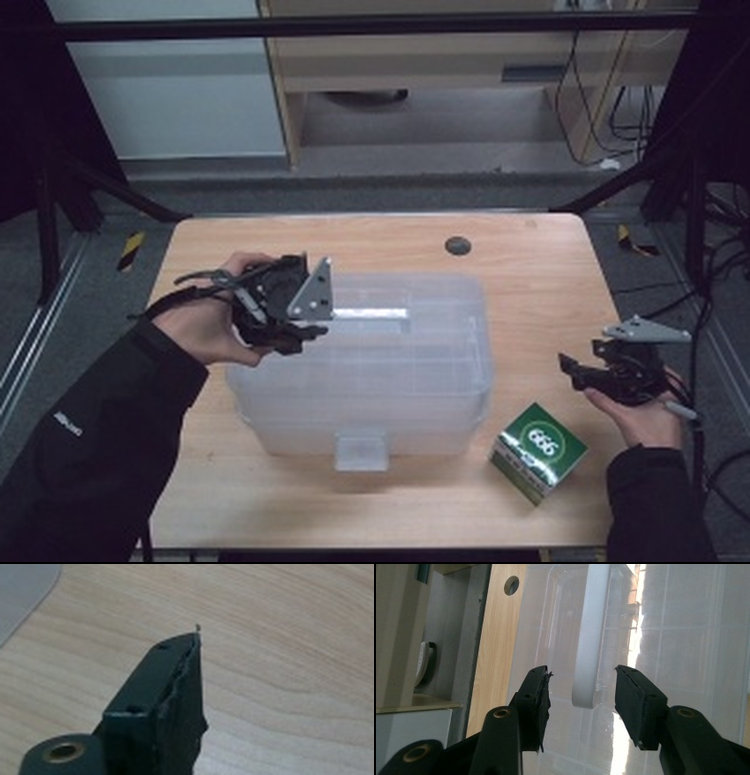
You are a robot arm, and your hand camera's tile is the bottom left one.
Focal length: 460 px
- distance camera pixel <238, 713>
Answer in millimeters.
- Estimated at 186 millimeters.
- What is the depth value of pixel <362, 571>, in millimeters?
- Approximately 213 millimeters.
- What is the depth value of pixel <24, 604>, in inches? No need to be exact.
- About 9 inches.
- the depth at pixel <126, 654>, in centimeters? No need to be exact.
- Approximately 21 centimeters.
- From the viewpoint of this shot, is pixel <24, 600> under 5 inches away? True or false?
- false
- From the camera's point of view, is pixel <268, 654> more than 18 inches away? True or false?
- false
